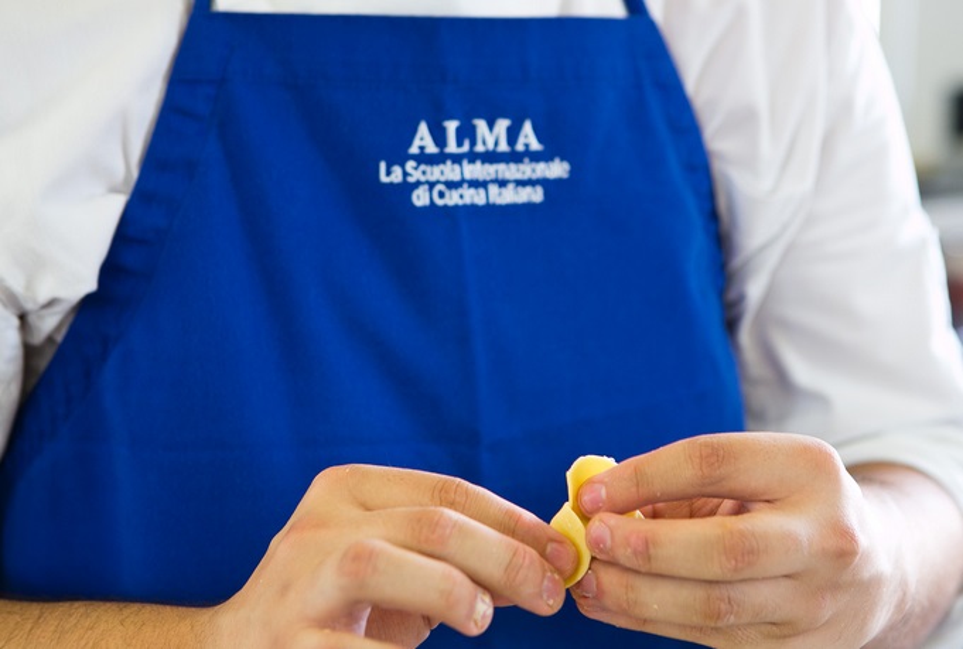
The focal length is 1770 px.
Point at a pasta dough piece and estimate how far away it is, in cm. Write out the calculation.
Pixel: (574, 515)
Edge pixels: (567, 587), (586, 455)
Size in the image = √((586 − 567)² + (587 − 455)²) = 133 px
Real size ≈ 4.4 cm
Distance = focal length × real size ÷ size in the image = 1770 × 4.4 ÷ 133 = 58.6 cm
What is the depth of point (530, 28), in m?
0.683
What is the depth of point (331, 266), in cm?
65.5
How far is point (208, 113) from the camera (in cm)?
64.2
